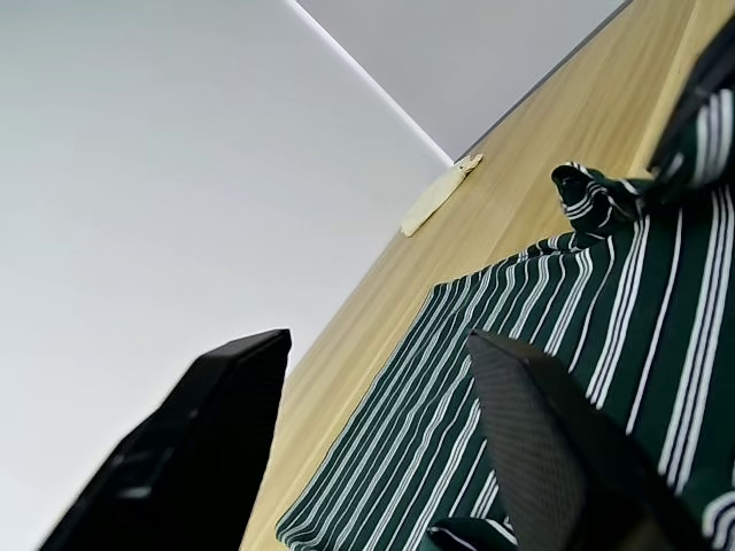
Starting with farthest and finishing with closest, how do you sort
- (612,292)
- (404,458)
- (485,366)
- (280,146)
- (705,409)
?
1. (280,146)
2. (404,458)
3. (612,292)
4. (705,409)
5. (485,366)

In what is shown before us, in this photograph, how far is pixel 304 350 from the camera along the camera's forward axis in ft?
2.448

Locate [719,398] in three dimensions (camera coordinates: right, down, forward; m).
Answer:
(0.130, 0.038, 0.129)

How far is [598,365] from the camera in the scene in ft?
0.576

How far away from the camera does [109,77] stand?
0.656 m

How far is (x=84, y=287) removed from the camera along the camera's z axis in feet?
1.935

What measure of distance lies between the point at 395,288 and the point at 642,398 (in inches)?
18.22

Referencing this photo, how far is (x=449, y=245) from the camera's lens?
524mm

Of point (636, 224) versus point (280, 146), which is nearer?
point (636, 224)

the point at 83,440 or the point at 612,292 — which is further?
the point at 83,440

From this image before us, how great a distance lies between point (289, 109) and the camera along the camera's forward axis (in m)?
0.785

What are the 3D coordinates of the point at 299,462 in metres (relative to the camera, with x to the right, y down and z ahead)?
(-0.090, 0.200, 0.424)

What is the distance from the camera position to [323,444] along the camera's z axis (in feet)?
1.327

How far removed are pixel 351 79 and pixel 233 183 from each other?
41.2cm

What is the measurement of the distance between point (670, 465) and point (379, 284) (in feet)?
1.948

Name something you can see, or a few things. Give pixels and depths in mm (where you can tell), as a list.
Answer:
- striped T-shirt (552, 301): 230 mm
- tabletop (551, 138)

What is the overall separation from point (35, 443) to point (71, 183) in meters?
0.435

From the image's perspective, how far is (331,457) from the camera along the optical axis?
1.203 ft
